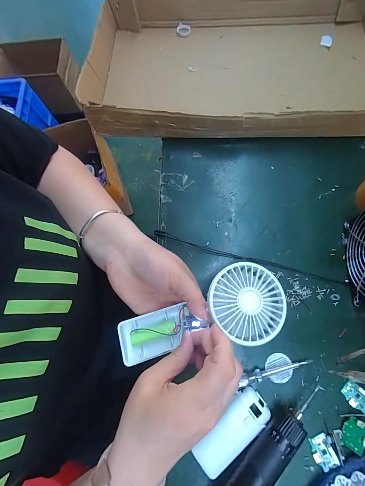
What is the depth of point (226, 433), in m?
0.256
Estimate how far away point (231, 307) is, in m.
0.240
